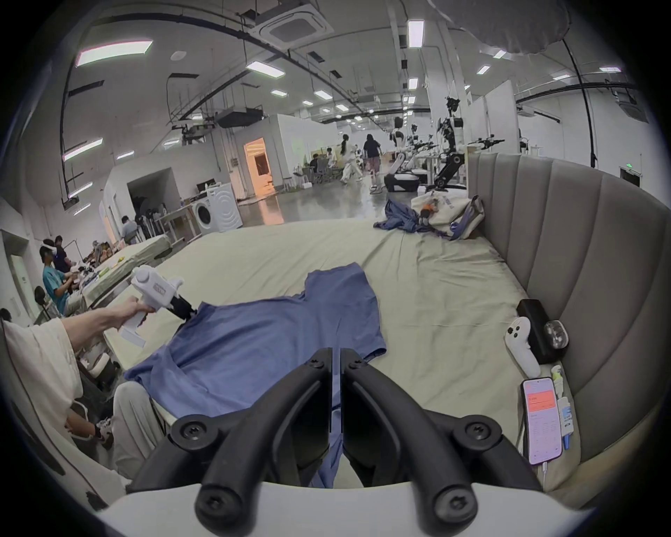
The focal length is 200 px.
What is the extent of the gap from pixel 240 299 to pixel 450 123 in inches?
103.65

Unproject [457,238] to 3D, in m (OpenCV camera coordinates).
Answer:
(0.486, -0.122, 0.690)

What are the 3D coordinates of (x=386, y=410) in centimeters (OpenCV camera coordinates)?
(1.8, 5.0, 5.7)

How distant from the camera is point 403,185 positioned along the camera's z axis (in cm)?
365.8

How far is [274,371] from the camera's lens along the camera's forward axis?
1.127 ft

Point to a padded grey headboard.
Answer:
(581, 253)

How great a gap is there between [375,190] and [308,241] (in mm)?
3673

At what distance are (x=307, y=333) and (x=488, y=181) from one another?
0.815 metres

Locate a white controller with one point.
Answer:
(520, 344)

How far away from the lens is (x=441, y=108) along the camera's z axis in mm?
3723

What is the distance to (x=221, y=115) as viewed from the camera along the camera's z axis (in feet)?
15.167

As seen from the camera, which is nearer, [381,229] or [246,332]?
[246,332]

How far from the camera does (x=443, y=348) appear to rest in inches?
12.90

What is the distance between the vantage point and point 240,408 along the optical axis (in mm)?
273

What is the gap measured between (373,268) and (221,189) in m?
3.296

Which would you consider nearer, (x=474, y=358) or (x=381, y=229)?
(x=474, y=358)

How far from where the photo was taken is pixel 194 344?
0.417 m

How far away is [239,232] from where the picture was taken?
1289 millimetres

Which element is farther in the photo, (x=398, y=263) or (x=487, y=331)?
(x=398, y=263)

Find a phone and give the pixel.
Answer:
[540,420]
